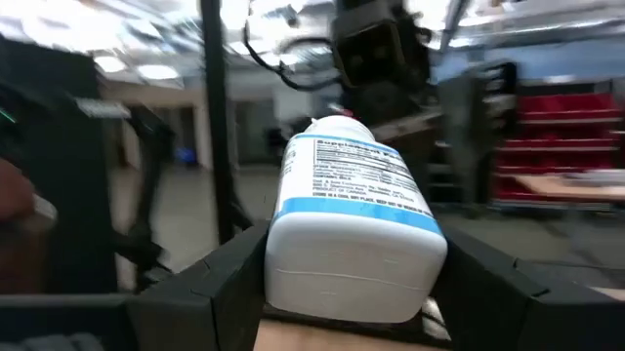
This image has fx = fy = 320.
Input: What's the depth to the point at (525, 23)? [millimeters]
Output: 4186 mm
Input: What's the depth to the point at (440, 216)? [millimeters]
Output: 4117 mm
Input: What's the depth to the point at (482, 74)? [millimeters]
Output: 200 mm
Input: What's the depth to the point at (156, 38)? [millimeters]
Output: 4283 mm
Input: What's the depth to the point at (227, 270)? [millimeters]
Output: 68 mm
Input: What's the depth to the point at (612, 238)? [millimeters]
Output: 3110 mm
